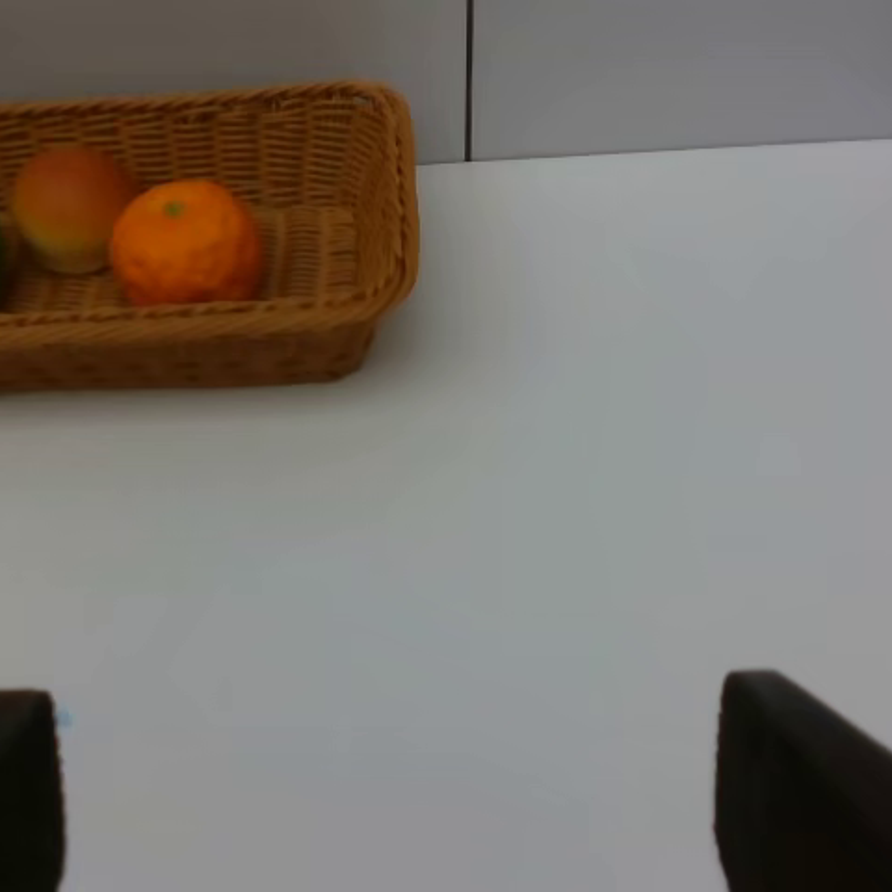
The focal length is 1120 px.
Still short of the tan basket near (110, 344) after the jaws advance 10 in straight ahead?
Yes.
The tan basket on the left side of the tool?
Yes.
